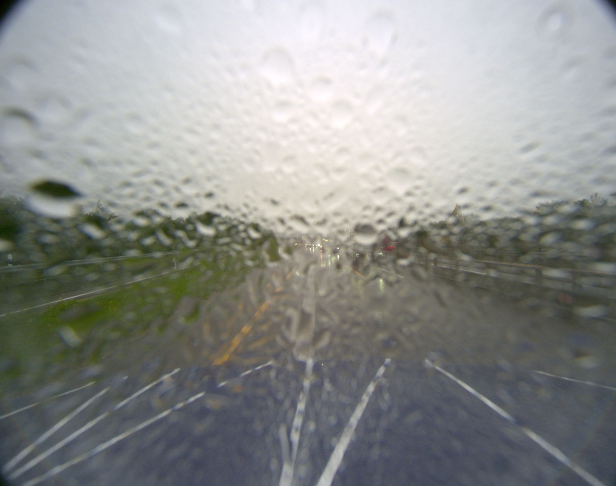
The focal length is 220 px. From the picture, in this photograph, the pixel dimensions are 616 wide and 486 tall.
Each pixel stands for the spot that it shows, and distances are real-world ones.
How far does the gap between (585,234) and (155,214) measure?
209ft

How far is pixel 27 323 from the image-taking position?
4.77m

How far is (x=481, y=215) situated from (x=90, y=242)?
70.4 metres

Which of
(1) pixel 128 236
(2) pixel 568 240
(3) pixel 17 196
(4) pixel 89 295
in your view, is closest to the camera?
(4) pixel 89 295

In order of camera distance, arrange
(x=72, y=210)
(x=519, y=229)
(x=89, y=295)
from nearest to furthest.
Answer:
(x=89, y=295) → (x=72, y=210) → (x=519, y=229)

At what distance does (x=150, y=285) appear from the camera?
9472 millimetres

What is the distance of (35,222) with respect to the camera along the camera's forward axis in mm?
16193

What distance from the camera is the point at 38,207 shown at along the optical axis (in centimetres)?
1651

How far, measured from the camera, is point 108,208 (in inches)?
900

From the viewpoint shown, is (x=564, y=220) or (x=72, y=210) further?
(x=564, y=220)

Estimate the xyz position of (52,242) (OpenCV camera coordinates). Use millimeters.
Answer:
(-21776, 19, 19616)

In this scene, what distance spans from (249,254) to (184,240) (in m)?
22.3

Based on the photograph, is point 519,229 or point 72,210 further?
point 519,229

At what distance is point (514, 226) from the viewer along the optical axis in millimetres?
41992

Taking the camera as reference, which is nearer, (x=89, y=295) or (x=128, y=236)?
(x=89, y=295)

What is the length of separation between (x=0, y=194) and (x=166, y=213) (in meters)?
25.0

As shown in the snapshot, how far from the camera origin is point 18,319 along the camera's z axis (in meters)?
5.46

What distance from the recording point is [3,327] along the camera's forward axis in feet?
15.6

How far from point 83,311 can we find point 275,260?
51.3ft

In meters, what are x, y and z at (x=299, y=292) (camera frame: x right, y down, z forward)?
(-0.30, 1.70, 7.63)

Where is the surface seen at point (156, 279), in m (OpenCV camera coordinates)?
(-7.02, 1.69, 10.56)

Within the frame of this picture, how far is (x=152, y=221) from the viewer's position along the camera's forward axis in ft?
106

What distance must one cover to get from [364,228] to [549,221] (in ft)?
110
